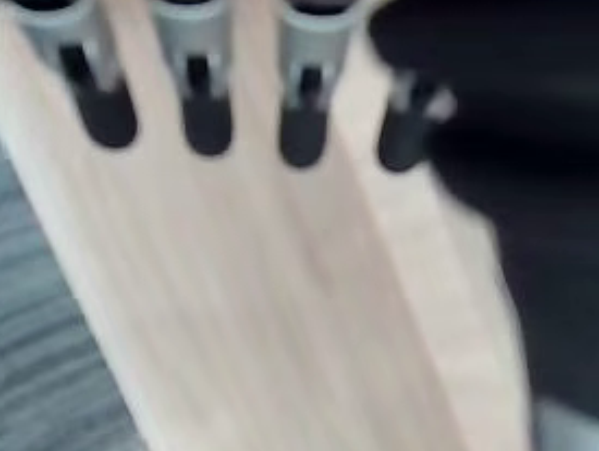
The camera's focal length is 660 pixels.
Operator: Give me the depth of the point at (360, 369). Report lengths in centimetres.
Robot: 73.8cm
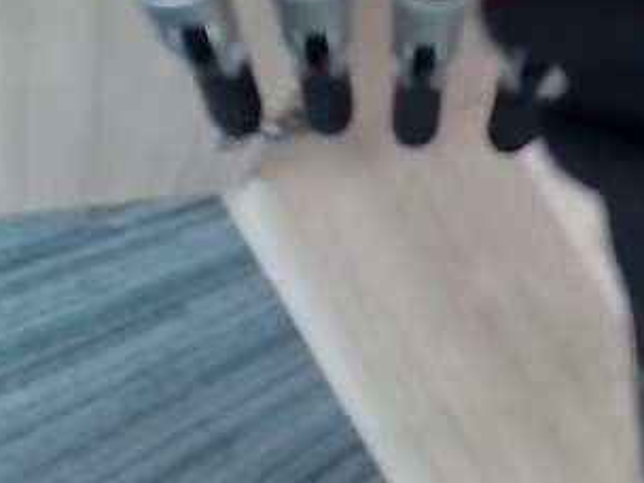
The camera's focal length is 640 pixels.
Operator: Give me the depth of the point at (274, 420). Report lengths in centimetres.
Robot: 61.1cm
